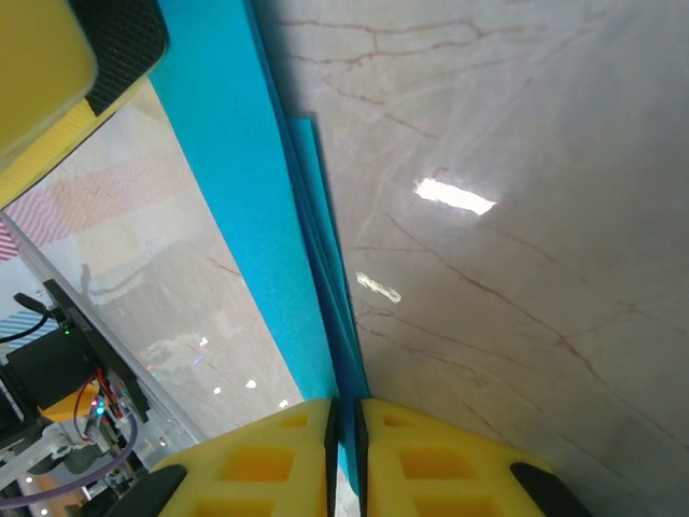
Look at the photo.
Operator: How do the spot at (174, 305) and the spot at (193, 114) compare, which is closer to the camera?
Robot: It looks like the spot at (193, 114) is nearer.
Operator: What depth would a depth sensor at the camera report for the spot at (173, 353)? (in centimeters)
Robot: Estimated at 20.4 cm.
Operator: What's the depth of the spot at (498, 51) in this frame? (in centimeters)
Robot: Roughly 4.1 cm.
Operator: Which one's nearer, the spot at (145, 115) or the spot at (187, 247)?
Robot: The nearer one is the spot at (145, 115).
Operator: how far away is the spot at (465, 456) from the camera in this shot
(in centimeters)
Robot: Estimated at 6.8 cm.
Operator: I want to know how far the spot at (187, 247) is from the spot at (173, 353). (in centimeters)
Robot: I get 10.0 cm.
